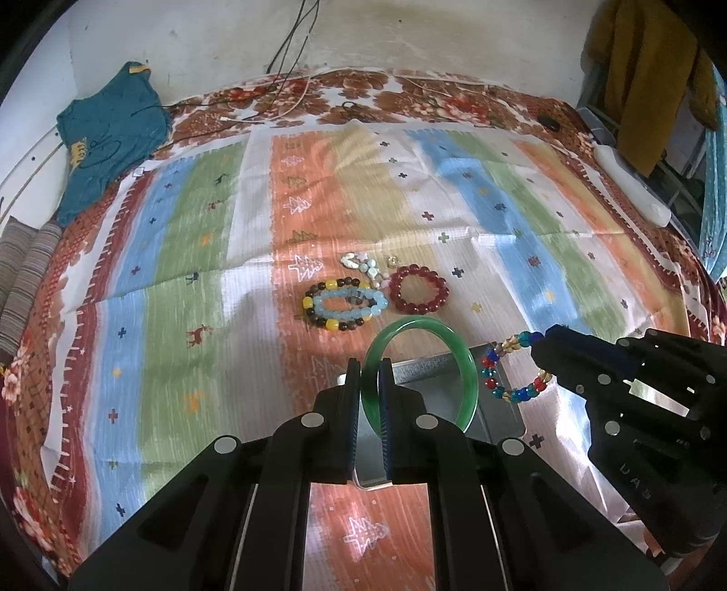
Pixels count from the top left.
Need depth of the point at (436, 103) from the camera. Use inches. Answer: Maybe 27.2 inches.
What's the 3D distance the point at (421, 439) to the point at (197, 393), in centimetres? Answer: Best guess: 25.9 centimetres.
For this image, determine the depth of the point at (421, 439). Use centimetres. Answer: It's about 7.2 centimetres away.
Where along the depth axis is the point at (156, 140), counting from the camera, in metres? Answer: Its depth is about 0.513 metres.
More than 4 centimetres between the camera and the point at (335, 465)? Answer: yep
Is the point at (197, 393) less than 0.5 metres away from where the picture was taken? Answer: yep
